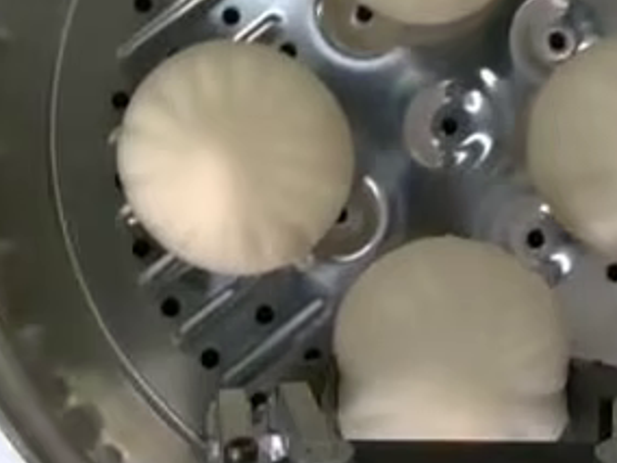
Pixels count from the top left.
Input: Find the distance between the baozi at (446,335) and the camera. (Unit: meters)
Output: 0.215
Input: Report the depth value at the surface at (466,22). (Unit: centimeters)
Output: 25.3
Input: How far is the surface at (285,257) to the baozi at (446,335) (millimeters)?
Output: 56
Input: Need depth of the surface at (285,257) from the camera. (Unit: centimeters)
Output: 23.1
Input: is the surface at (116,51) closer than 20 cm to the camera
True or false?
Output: False
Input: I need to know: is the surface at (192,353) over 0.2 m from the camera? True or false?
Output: True
